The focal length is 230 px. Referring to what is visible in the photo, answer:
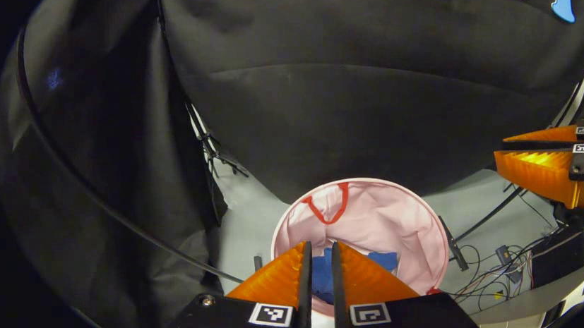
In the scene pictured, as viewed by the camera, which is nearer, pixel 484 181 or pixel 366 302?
pixel 366 302

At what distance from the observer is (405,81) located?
0.47m

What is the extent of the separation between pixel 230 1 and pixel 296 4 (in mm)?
161

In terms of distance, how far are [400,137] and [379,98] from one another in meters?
0.16

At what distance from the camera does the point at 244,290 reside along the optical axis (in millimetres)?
100

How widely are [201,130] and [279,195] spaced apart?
1.402 ft

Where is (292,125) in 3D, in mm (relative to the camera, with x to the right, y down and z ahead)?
(1, -124, 627)

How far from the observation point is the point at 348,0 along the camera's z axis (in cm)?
35.7

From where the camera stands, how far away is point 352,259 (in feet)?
0.43

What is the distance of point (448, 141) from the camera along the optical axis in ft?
1.88

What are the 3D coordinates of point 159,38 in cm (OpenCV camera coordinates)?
(-40.3, -38.9, 47.1)

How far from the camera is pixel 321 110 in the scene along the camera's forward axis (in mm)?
576

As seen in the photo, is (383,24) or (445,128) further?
(445,128)

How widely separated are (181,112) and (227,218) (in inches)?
21.67

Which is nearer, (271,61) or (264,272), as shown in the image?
(264,272)

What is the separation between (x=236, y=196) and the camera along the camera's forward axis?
0.98 metres

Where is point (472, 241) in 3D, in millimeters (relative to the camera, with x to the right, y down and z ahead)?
(752, 411, 686)

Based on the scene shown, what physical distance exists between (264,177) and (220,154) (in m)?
0.19

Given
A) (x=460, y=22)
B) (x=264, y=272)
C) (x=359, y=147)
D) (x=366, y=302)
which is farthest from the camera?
(x=359, y=147)

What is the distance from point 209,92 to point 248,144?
231 millimetres

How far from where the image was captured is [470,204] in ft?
2.47

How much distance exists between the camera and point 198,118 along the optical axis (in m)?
0.68

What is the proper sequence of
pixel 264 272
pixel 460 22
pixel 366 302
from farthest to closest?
pixel 460 22, pixel 264 272, pixel 366 302
